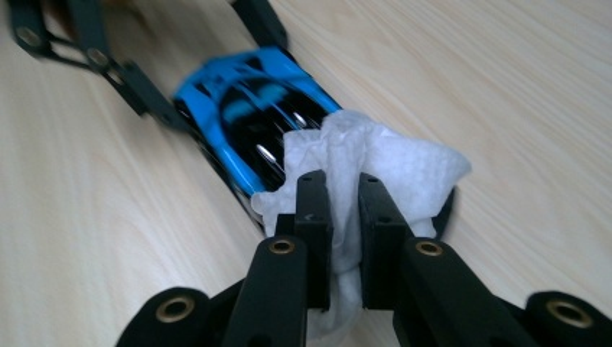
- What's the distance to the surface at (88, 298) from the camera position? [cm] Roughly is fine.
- I'd say 13cm.
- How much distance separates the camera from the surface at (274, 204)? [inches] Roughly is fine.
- Estimated at 4in.
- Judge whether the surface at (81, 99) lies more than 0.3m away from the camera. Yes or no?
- No
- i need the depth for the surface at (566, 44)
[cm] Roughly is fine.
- 21cm or so.
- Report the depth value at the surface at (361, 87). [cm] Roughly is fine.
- Around 19cm.
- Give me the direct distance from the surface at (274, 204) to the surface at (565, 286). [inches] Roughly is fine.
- approx 5in
